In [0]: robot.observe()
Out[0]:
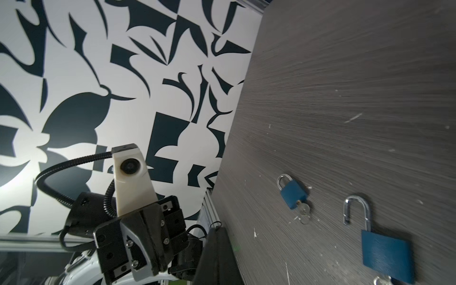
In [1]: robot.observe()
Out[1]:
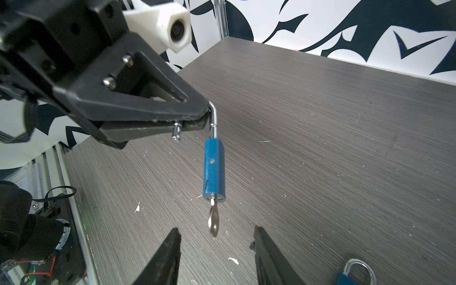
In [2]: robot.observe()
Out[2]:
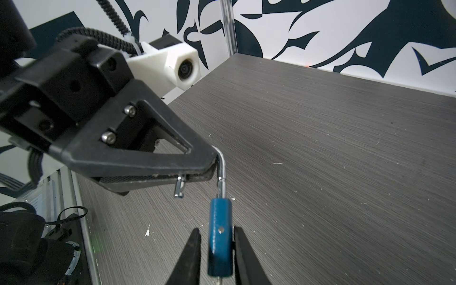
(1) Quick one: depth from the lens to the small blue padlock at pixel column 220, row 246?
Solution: 77 mm.
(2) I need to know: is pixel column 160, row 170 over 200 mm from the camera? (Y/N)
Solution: N.
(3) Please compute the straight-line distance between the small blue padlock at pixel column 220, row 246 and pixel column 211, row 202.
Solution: 21 mm.
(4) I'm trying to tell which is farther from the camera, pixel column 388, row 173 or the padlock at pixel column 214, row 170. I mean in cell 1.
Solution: Pixel column 388, row 173.
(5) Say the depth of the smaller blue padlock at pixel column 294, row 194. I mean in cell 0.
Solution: 281 mm.
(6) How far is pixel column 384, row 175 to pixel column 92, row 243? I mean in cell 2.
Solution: 562 mm.
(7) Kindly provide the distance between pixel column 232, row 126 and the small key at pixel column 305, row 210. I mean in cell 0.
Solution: 406 mm.
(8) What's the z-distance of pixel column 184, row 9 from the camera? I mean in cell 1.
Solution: 154 mm.
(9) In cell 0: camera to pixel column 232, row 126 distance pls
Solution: 626 mm.
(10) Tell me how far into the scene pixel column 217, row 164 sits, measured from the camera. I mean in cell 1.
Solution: 98 mm.
